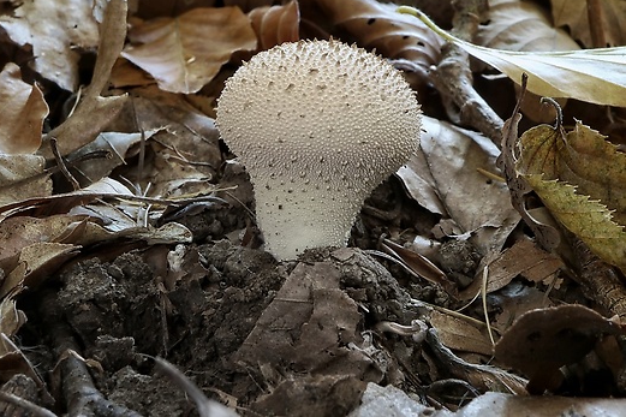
Guess the length of the mushroom base. Answer in cm.

about 2.4 cm

Please compute the straight-line distance between the dried leaf near <91, 96> and the dry beech leaf near <49, 4>. Answer in cm.

about 5.3 cm

Compare the depth of the dried leaf near <91, 96> and the mushroom base; which is closer to the camera?

the mushroom base

